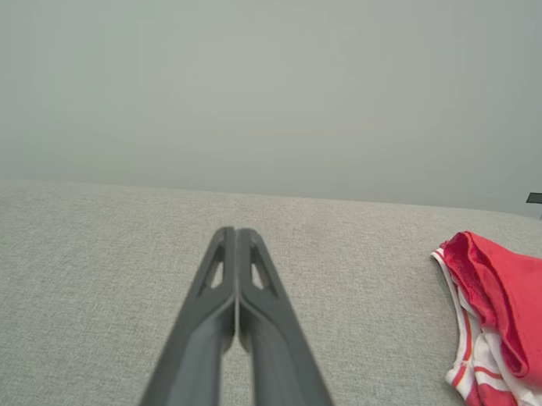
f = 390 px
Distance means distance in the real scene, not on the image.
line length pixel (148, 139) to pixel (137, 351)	51.8 centimeters
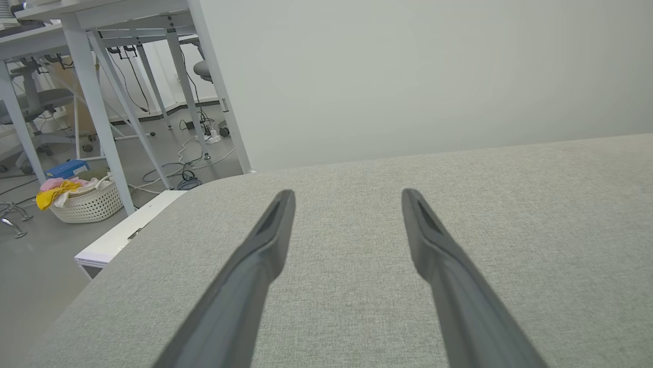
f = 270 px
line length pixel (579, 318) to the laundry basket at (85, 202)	154.6 centimeters
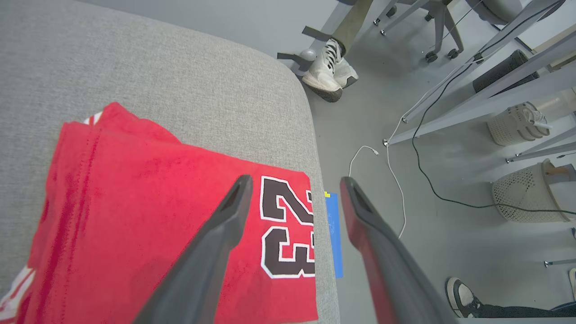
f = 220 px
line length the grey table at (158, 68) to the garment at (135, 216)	17.3 centimeters
